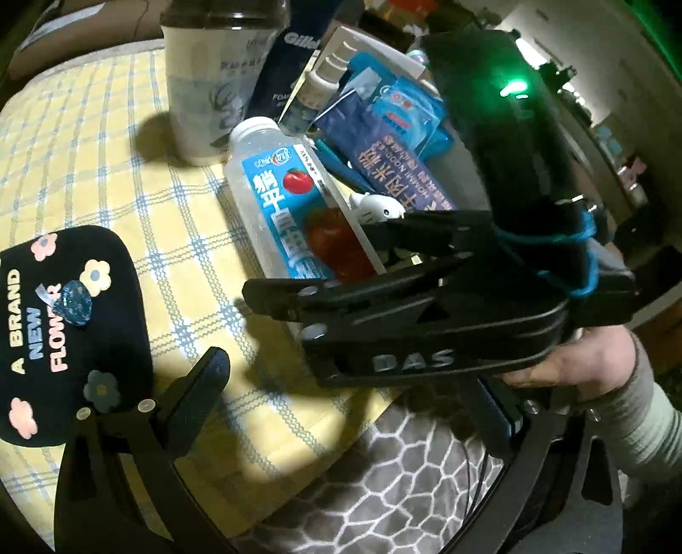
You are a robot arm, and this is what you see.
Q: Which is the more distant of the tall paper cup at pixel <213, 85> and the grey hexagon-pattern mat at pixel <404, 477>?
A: grey hexagon-pattern mat
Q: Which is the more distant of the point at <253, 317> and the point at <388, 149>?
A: point at <388, 149>
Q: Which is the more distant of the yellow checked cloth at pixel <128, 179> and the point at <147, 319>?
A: yellow checked cloth at pixel <128, 179>
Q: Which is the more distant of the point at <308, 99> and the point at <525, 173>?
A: point at <308, 99>
